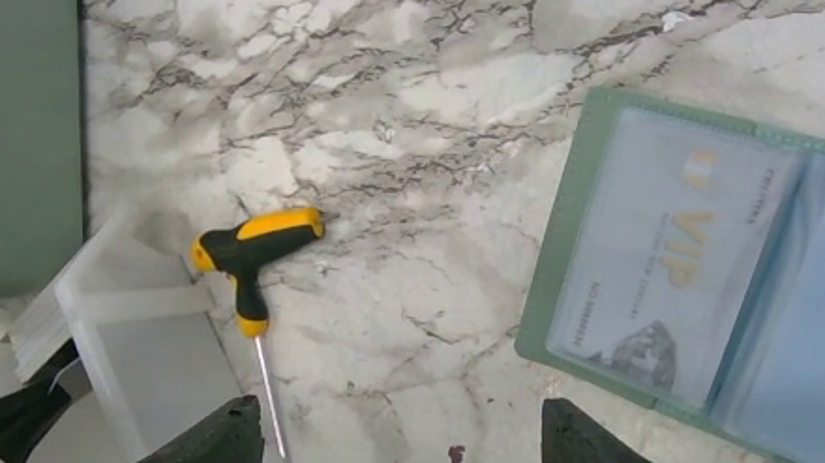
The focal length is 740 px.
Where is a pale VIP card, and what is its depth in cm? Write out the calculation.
Location: (687, 199)
Opposite edges: (624, 378), (714, 130)
Size in pixels = sqrt((714 - 624)^2 + (378 - 130)^2) = 264 px
Real size: about 9.2 cm
Distance from the camera = focal length * real size / size in pixels = 740 * 9.2 / 264 = 25.8 cm
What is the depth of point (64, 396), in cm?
35.3
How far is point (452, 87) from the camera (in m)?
0.297
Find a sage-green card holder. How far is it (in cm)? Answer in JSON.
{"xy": [803, 295], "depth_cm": 23.9}
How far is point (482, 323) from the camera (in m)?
0.304
